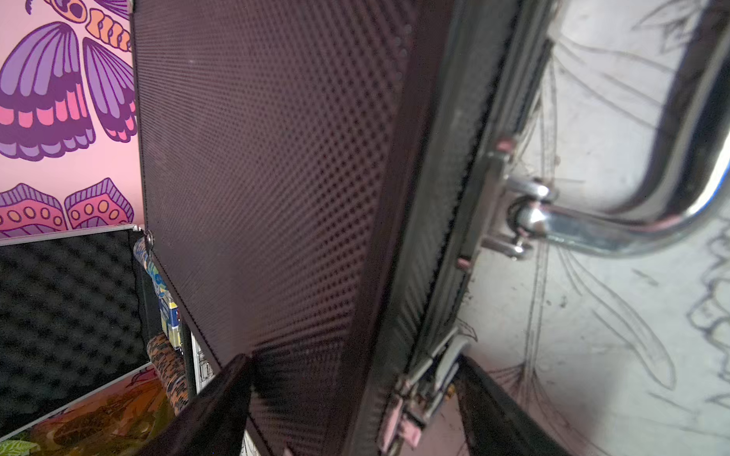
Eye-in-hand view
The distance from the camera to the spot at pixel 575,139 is 7.6 cm.
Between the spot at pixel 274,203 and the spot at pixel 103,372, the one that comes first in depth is the spot at pixel 274,203.
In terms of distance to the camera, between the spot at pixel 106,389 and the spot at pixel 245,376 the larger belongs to the spot at pixel 106,389.
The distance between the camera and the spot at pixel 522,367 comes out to 9.3 cm.
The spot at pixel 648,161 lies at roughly 6.8 cm from the camera.
